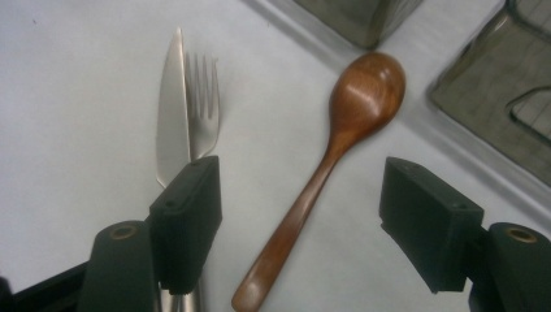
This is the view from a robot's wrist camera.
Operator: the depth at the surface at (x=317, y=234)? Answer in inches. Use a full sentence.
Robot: The camera sees the surface at (x=317, y=234) at a depth of 6.6 in.
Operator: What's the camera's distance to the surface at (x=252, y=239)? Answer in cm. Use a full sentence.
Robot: The distance between the lens and the surface at (x=252, y=239) is 16.9 cm.
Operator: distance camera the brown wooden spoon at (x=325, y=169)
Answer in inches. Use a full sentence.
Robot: The range from the camera to the brown wooden spoon at (x=325, y=169) is 6.7 in.
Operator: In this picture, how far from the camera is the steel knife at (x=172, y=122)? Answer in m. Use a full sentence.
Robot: Seen from the camera, the steel knife at (x=172, y=122) lies at a depth of 0.170 m.
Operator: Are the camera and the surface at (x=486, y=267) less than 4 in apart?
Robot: yes
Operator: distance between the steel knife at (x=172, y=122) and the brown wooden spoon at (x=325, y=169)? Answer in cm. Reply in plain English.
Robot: Straight-line distance, the steel knife at (x=172, y=122) to the brown wooden spoon at (x=325, y=169): 9.6 cm.
